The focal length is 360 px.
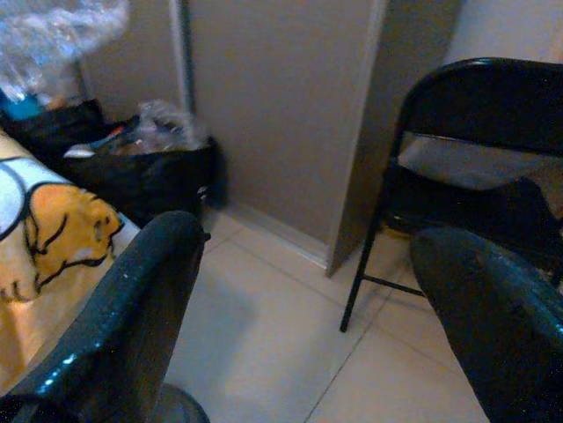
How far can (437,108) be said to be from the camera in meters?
0.64

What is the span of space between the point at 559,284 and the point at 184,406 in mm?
751

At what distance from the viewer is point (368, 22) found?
0.72m

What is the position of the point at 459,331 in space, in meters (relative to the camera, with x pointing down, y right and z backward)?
(0.028, 0.041, -0.081)

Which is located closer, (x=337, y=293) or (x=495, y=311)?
(x=495, y=311)

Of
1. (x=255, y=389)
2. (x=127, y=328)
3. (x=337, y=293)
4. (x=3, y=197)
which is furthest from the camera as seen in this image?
(x=337, y=293)

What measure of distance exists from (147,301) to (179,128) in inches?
42.42

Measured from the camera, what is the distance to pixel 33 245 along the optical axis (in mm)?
401

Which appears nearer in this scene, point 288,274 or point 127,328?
point 127,328

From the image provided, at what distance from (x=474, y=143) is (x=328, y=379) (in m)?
0.61

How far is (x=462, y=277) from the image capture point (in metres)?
0.08

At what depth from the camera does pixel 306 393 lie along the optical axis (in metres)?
0.81

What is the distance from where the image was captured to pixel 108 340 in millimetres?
54

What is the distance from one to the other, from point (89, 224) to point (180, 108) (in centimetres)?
74.6

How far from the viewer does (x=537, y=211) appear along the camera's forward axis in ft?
2.63

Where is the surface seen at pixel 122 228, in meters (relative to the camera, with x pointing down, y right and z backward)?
(0.030, -0.236, -0.530)

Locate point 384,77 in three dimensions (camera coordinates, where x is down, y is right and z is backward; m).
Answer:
(-0.299, 0.237, -0.808)

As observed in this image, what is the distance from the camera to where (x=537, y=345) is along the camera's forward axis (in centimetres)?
6.1

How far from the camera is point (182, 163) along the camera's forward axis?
40.07 inches

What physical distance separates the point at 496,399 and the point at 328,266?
1.02 meters

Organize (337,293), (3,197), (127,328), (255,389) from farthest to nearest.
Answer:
(337,293) → (255,389) → (3,197) → (127,328)

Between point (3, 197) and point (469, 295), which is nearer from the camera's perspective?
point (469, 295)

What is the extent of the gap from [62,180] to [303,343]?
2.218ft
